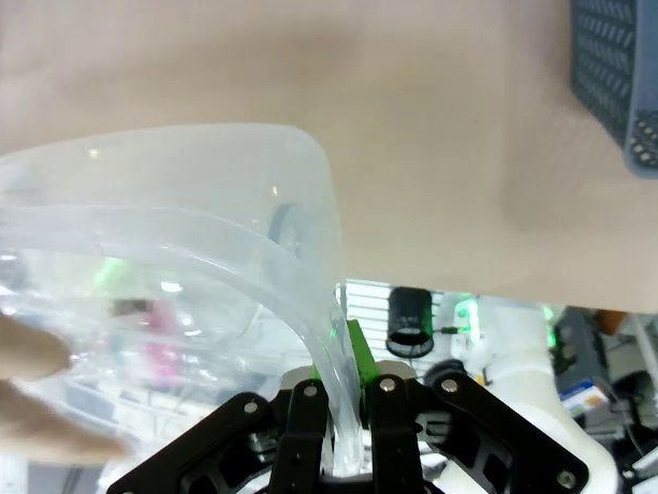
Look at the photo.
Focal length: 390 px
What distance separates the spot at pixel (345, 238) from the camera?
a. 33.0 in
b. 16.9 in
b.
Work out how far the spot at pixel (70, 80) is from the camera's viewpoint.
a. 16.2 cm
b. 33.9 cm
b.
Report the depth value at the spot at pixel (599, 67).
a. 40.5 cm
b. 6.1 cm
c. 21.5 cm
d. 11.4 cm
c.
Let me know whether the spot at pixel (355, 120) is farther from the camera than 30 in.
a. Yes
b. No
b.
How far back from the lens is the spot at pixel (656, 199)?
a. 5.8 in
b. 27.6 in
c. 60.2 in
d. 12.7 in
d.
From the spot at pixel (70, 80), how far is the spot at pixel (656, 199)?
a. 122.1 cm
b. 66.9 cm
b.
